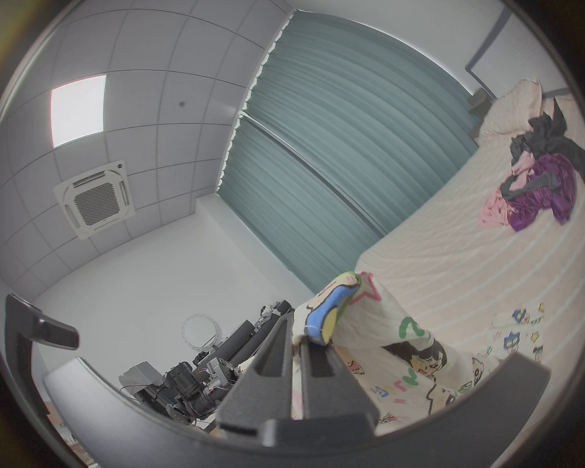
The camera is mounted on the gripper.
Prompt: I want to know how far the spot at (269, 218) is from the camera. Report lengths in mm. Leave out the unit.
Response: 2511

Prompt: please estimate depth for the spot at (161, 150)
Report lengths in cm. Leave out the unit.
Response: 150.1

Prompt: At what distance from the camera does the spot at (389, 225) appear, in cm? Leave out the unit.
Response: 158.4

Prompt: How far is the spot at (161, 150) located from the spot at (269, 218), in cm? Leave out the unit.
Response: 182.7

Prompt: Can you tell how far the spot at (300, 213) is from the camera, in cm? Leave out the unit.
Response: 217.0

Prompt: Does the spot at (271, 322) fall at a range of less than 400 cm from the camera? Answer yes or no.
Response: yes

